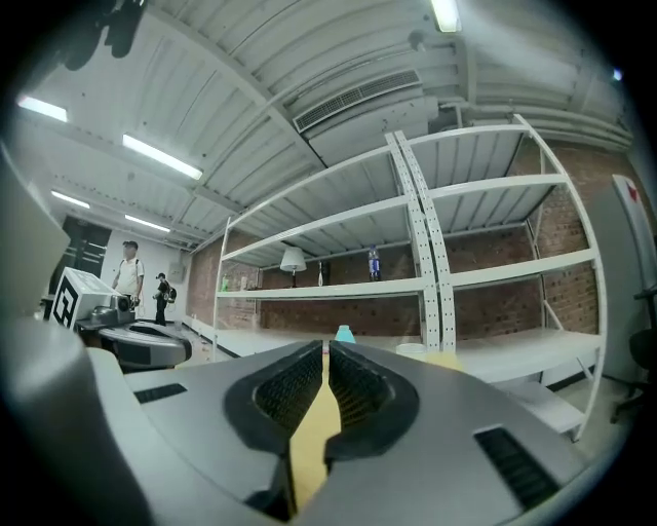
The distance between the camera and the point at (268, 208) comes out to 1.40 m.
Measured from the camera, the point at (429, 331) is 0.52 m away.
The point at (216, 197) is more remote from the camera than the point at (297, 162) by 0.42 m.
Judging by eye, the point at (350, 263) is 1.50 m from the camera.
